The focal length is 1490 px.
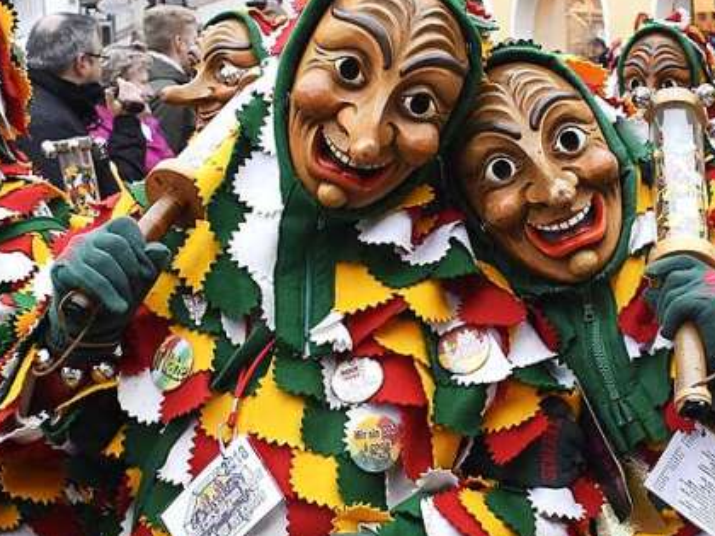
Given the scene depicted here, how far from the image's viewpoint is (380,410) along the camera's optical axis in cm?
206

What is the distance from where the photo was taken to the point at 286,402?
209 cm

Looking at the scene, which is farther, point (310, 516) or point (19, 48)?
point (19, 48)

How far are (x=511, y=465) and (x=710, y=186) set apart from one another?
85cm

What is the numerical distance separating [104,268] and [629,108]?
114 cm

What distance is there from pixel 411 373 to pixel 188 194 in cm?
41

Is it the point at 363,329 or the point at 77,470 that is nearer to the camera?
the point at 363,329

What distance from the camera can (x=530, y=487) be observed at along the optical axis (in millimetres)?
2107

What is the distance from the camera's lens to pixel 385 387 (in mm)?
2061

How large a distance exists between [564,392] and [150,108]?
598cm

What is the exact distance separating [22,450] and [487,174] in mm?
950

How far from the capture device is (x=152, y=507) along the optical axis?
2.19m

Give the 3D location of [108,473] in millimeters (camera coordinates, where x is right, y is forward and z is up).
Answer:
(-409, 2492, -340)

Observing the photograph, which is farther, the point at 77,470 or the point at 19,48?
the point at 19,48

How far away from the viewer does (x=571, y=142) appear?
2.11 meters

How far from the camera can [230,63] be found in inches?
156

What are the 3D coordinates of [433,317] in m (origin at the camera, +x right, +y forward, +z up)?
(0.11, 2.08, -0.07)

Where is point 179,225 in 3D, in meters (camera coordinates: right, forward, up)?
(-0.26, 2.23, 0.06)

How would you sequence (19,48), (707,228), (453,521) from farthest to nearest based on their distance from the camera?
(19,48), (707,228), (453,521)

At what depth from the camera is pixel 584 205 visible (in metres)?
2.11

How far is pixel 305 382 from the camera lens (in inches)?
82.1

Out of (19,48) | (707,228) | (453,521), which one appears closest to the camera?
(453,521)

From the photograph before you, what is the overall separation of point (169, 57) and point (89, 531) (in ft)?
15.3
